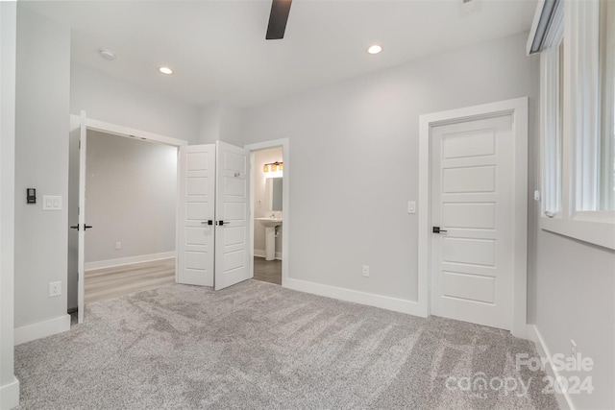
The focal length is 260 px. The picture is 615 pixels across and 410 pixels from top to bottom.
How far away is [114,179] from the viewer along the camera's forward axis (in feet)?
16.7

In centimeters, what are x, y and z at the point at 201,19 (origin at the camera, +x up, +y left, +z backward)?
(160, 91, -226)

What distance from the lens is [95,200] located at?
190 inches

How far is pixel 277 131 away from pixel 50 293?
119 inches

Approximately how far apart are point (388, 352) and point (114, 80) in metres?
4.20

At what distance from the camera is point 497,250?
2.48 meters

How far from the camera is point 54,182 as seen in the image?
235 centimetres

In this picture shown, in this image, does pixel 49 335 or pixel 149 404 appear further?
pixel 49 335

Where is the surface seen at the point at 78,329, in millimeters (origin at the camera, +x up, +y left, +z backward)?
(-1143, 2097, -2406)

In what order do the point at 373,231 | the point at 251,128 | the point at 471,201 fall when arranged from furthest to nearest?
the point at 251,128 > the point at 373,231 > the point at 471,201

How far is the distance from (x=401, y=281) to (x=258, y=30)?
289 cm

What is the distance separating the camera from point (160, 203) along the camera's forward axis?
5.80m

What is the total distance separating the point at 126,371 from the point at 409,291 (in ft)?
8.43

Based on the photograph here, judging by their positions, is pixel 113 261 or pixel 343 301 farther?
pixel 113 261

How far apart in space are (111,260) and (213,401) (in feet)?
15.4

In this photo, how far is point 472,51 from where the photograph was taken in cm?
254

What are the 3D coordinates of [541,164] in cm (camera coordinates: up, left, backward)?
(33, -189, -212)

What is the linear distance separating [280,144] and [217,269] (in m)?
1.96

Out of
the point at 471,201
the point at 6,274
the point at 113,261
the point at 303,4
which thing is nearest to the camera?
the point at 6,274

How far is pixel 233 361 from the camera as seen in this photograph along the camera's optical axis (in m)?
1.91

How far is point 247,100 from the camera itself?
3930 millimetres

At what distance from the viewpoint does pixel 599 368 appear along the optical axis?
1100 millimetres

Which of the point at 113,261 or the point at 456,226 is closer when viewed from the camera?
the point at 456,226
